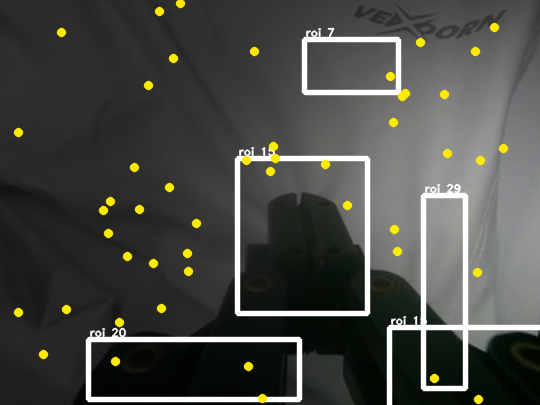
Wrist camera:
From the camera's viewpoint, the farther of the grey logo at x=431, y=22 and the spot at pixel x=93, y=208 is the grey logo at x=431, y=22.
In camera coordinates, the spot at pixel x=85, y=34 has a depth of 0.160 m.
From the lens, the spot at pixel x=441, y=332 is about 0.058 m away.
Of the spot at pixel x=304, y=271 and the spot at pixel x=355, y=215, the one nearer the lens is the spot at pixel x=304, y=271.
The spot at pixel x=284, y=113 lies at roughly 0.146 m from the camera.
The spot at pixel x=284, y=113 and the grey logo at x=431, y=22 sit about 0.086 m from each other.
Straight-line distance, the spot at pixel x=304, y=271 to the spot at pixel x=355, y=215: 0.053 m.
